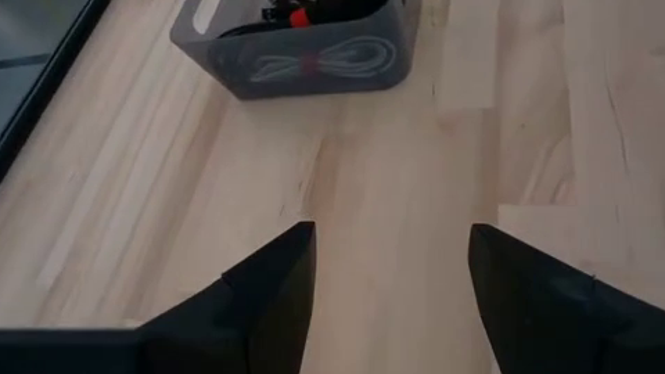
> distance camera the surface at (272,186)
[centimeters] Tell me briefly.
The surface at (272,186) sits about 36.8 centimeters away.
> If I drew a straight line from the surface at (626,255) to the surface at (272,186), how long would it be? [centimeters] Tell me briefly.
I'd say 25.2 centimeters.
> Guess how far the surface at (626,255) is from the lens. [centimeters] Tell me briefly.
I'd estimate 24.9 centimeters.
> From where this photo was taken, how far away is the surface at (2,22)? [centimeters] Tell me briefly.
302.7 centimeters, roughly.
